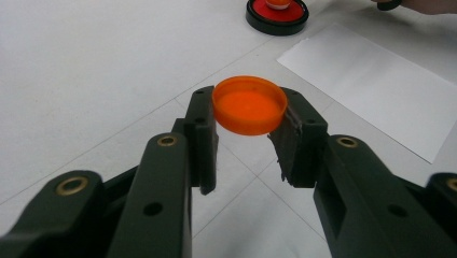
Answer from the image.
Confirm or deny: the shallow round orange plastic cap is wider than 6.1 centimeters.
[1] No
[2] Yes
1
